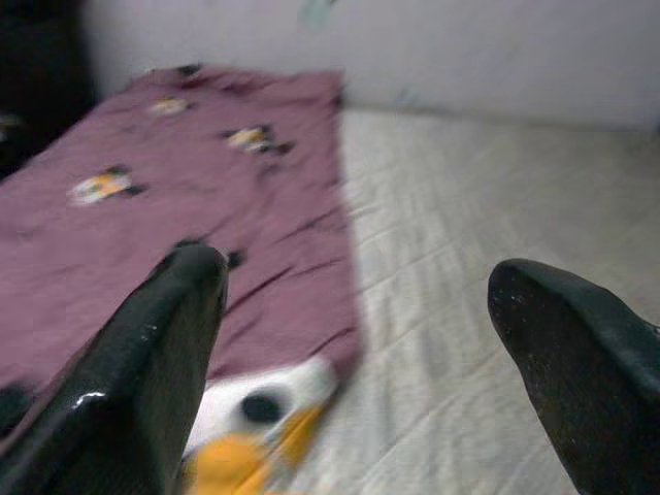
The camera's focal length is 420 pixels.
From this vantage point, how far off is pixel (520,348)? 90 millimetres
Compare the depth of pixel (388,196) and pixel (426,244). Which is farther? pixel (388,196)
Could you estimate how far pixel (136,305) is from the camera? 70 millimetres
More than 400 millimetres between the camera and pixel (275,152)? yes
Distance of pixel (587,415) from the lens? 67 millimetres
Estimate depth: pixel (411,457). 450 millimetres
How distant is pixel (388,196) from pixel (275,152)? 300 millimetres
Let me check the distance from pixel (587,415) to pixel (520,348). 23 millimetres
